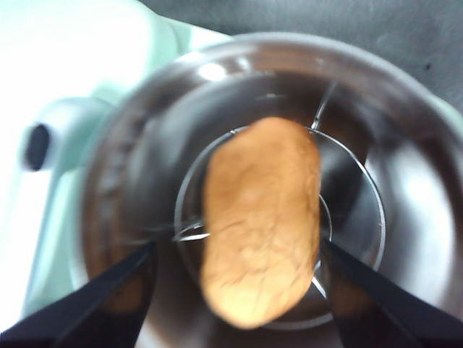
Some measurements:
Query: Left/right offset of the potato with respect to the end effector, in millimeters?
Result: 9 mm right
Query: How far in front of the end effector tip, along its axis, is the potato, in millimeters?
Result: 12 mm
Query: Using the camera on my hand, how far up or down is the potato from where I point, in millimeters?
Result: 5 mm up
